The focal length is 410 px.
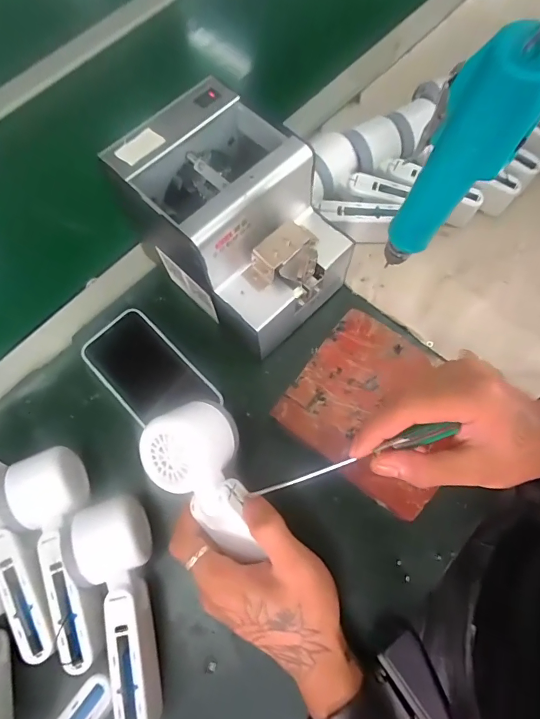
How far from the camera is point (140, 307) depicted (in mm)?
433

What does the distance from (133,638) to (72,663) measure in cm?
4.6

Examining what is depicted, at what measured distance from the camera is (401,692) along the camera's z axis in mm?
277

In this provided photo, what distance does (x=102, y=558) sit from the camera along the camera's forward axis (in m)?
0.311

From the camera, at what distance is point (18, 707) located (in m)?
0.324

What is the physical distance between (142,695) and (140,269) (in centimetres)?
37.3

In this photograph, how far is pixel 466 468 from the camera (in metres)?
0.256

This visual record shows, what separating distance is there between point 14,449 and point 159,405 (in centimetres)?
13.9

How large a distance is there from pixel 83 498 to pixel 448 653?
0.402 meters

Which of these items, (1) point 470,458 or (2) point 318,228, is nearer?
(1) point 470,458

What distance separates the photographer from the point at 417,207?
0.281 m

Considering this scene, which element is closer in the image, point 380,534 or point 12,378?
point 380,534

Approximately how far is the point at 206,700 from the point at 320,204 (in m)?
0.451

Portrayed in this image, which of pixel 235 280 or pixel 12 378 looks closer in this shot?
pixel 235 280

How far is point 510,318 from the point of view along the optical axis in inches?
16.37

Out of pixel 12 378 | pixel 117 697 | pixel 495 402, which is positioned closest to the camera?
pixel 495 402

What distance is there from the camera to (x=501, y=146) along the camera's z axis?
8.48 inches

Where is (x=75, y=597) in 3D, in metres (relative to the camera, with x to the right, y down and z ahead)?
(-0.148, 0.181, 0.313)

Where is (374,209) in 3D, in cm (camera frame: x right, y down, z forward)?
(10.6, -15.3, 41.9)

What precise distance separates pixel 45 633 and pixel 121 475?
0.126 m

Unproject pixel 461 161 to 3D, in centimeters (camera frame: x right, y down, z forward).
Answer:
(10.8, -11.2, 23.1)

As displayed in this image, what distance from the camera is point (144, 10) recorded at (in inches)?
25.62

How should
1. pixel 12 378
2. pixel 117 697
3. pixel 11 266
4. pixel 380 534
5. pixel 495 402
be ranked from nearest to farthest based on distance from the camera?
pixel 495 402, pixel 117 697, pixel 380 534, pixel 12 378, pixel 11 266
